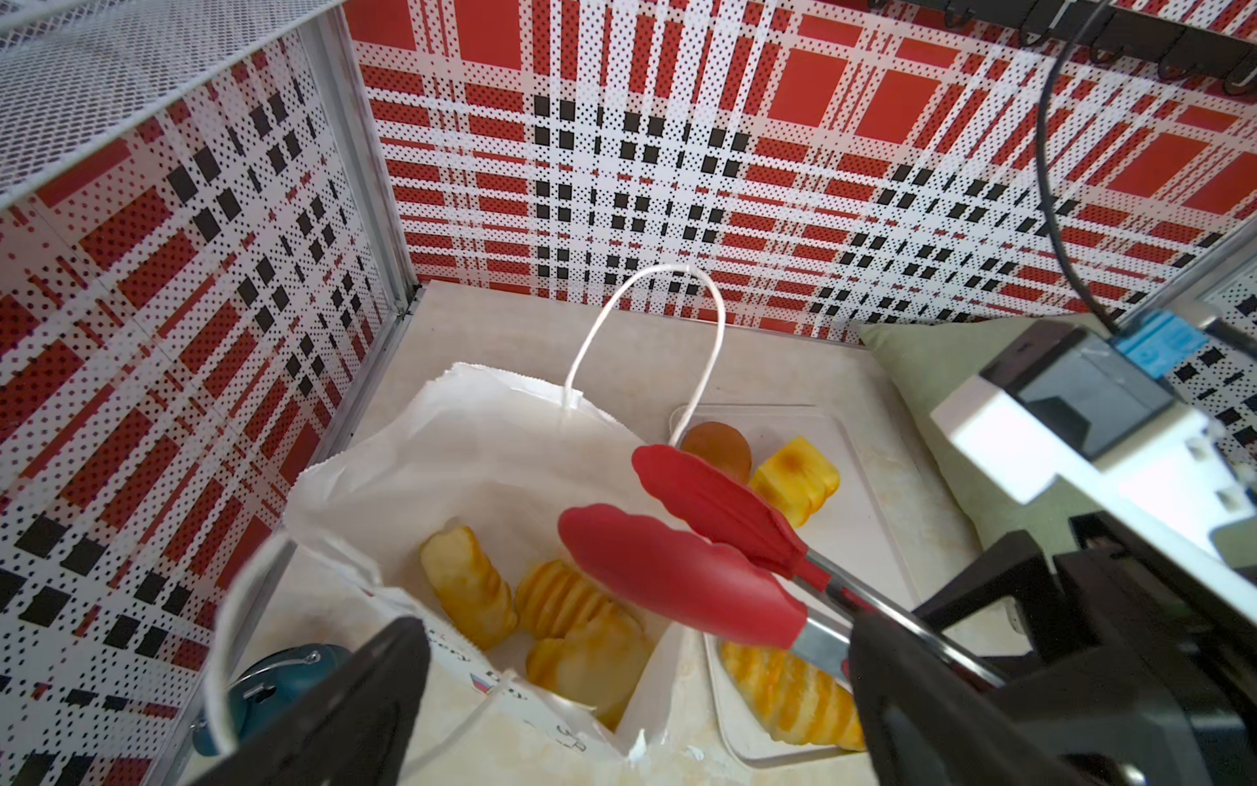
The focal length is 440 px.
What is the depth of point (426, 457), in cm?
31.2
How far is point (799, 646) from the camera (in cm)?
15.5
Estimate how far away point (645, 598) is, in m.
0.16
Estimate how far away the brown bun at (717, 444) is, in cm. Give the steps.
Physical size ≈ 8.7 cm
Endpoints: (691, 429), (752, 464)
Size in the image = √((752 − 691)² + (464 − 429)²) = 70 px
Distance from the camera = focal length × physical size / size in the image = 440 × 8.7 / 70 = 54.7 cm
